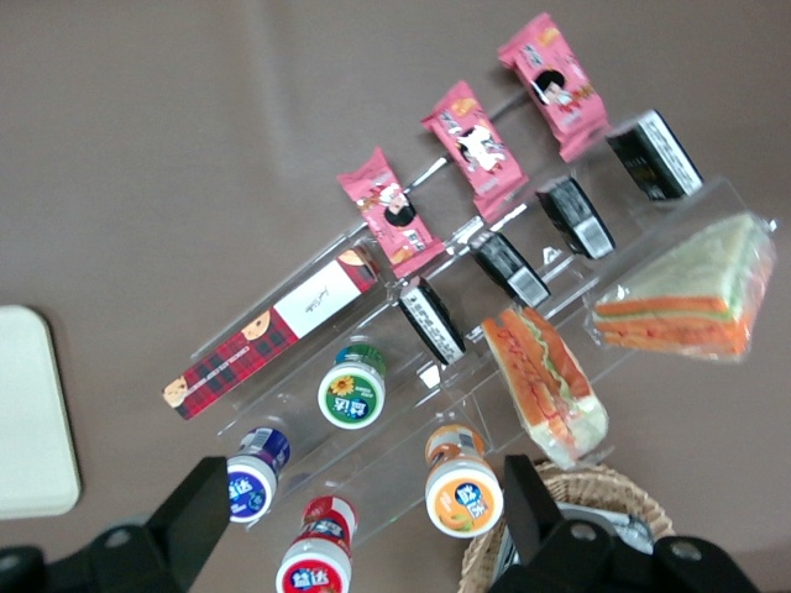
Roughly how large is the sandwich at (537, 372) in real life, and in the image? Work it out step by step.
Actual size: about 12.4 cm
Edges: (504, 311), (584, 455)
Size in pixels = sqrt((584 - 504)^2 + (455 - 311)^2) = 165 px
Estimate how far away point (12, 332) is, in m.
0.568
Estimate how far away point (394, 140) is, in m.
0.528
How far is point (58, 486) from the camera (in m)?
0.596
